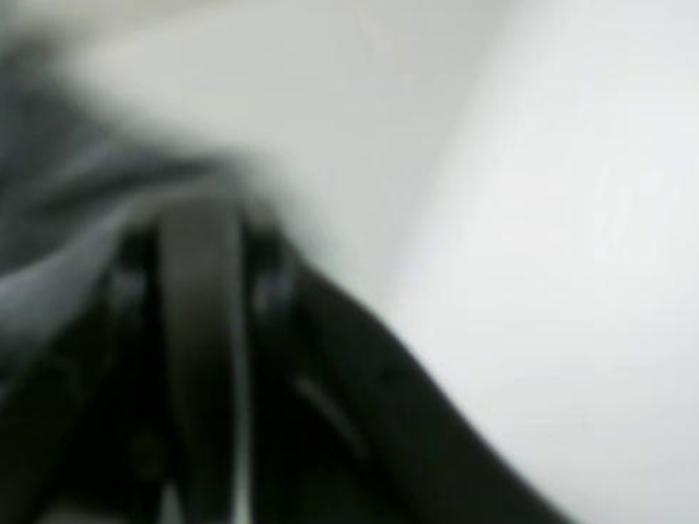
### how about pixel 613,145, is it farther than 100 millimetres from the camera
Yes

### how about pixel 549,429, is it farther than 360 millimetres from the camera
No

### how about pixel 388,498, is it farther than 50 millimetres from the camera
Yes

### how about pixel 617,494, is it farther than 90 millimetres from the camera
Yes

